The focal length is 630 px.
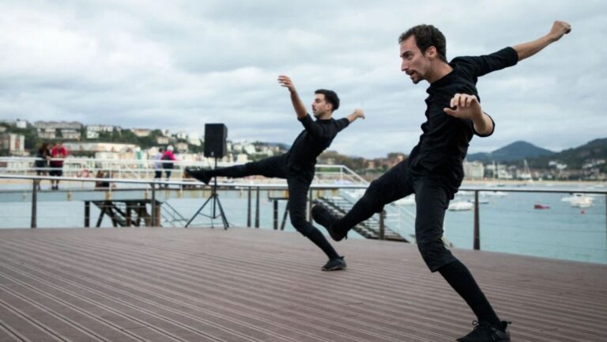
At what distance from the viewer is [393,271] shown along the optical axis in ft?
17.7

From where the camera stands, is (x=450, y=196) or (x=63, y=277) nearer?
(x=450, y=196)

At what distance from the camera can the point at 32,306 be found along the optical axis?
3.36m

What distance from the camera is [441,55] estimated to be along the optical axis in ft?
9.92

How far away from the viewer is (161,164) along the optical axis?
20.9 metres

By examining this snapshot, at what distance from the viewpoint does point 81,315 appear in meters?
3.18

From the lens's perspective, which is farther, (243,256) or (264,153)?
(264,153)

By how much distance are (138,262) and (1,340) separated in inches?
115

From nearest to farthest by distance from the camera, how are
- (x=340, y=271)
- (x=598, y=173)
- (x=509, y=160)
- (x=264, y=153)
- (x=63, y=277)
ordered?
(x=63, y=277)
(x=340, y=271)
(x=598, y=173)
(x=509, y=160)
(x=264, y=153)

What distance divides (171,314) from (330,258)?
2296mm

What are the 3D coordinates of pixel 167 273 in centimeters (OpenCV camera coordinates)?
(-106, 79, 487)

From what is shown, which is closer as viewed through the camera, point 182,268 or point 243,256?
point 182,268

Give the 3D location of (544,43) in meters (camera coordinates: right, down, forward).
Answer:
(1.26, -0.67, 3.28)

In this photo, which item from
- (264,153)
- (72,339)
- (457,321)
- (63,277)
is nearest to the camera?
(72,339)

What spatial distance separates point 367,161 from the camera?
643 inches

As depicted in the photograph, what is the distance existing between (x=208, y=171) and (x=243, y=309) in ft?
14.5

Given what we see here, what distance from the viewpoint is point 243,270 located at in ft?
17.1

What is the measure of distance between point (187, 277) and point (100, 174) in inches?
699

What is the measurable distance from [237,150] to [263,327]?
2805cm

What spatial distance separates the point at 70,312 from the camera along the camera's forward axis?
325cm

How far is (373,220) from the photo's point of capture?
53.1ft

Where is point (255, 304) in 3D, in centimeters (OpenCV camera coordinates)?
(-28, 77, 365)

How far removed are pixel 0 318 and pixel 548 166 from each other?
64.0 feet
